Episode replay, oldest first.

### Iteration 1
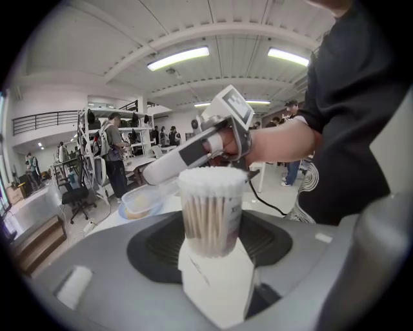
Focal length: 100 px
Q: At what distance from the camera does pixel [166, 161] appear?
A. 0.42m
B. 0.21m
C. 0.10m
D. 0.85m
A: C. 0.10m
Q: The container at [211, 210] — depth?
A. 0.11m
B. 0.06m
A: B. 0.06m
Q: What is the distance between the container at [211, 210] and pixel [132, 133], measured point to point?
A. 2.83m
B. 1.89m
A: A. 2.83m
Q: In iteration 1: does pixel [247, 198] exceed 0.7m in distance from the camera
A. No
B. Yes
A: B. Yes

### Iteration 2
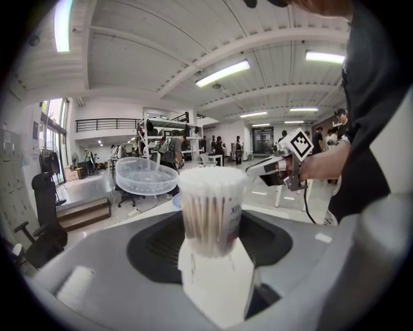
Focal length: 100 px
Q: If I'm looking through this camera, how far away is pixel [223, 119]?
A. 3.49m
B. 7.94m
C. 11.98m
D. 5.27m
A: D. 5.27m
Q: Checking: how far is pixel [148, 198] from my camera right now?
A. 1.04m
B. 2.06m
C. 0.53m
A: B. 2.06m
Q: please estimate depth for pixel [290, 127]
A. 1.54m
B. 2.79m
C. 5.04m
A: C. 5.04m
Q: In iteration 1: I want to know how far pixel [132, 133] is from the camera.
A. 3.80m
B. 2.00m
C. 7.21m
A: B. 2.00m
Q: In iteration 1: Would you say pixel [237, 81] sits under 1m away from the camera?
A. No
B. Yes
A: A. No
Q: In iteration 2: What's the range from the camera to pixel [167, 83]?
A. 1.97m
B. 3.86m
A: A. 1.97m
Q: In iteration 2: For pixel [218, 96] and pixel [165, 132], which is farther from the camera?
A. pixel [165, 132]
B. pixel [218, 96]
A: B. pixel [218, 96]
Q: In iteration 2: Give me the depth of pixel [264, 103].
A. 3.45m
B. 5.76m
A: A. 3.45m
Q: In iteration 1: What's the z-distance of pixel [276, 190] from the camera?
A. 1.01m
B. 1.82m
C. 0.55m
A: B. 1.82m
